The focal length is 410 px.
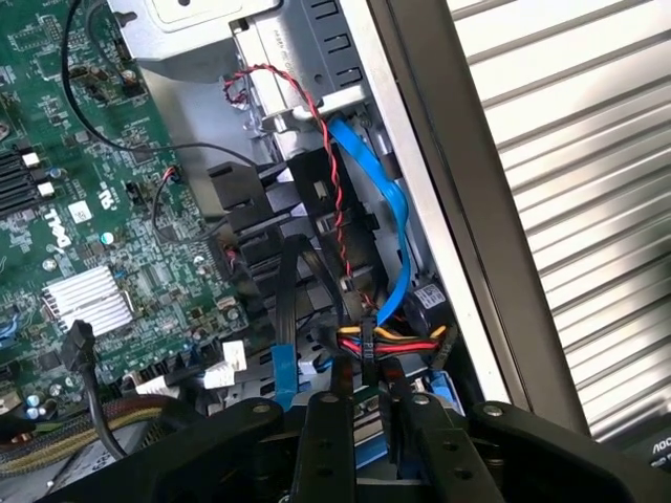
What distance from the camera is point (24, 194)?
0.278 m

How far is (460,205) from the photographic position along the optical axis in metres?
0.177

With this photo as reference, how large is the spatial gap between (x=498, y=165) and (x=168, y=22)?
18.3 centimetres

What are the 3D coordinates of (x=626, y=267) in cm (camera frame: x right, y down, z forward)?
(28.9, 1.2, 40.4)

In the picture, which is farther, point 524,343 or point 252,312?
point 252,312

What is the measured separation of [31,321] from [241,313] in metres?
0.144

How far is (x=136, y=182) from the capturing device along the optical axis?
0.962ft

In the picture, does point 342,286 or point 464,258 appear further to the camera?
point 342,286

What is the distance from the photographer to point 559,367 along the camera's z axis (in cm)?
19.3

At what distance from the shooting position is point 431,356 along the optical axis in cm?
18.9

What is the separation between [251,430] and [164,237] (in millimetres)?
223

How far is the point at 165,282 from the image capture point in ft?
0.990

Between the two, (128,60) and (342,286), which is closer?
(342,286)

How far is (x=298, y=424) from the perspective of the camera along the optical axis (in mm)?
103

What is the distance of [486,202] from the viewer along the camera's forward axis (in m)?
0.179

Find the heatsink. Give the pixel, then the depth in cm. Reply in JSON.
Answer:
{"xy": [89, 297], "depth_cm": 28.5}

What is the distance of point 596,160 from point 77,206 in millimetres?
444

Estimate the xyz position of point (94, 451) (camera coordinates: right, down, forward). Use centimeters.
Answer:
(-15.2, 12.4, 25.8)
